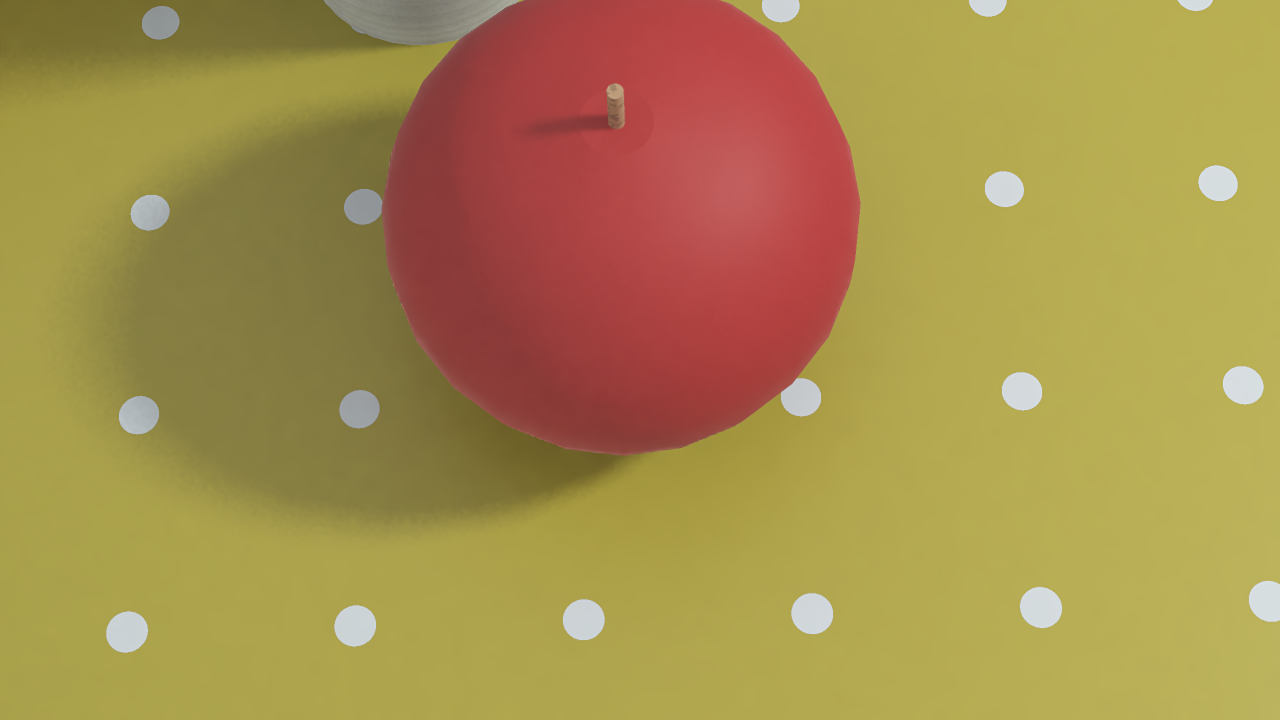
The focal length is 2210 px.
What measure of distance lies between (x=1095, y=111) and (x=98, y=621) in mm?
203

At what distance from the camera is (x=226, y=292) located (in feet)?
1.322

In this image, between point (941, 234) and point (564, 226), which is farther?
point (941, 234)

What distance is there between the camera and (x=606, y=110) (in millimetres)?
334

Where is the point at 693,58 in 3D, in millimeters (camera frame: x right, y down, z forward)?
(8, -46, 339)

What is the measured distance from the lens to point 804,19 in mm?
420

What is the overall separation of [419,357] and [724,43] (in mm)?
90

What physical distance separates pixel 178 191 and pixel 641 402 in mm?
115

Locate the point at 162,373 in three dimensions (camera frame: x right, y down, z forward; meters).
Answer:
(-0.086, 0.002, 0.398)

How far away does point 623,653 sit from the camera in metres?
0.379

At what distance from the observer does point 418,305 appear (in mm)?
350

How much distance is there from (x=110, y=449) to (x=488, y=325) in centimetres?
9.1

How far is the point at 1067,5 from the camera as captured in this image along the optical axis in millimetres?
421

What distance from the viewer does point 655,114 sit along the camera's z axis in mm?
334

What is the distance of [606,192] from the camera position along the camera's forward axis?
33.1 cm

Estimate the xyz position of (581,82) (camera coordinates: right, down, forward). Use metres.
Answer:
(-0.009, -0.042, 0.336)

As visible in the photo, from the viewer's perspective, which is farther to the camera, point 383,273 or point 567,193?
point 383,273

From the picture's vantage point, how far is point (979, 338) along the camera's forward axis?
0.398 m

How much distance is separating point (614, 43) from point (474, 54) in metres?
0.024

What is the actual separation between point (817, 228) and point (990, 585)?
0.079 m

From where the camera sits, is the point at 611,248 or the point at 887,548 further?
the point at 887,548
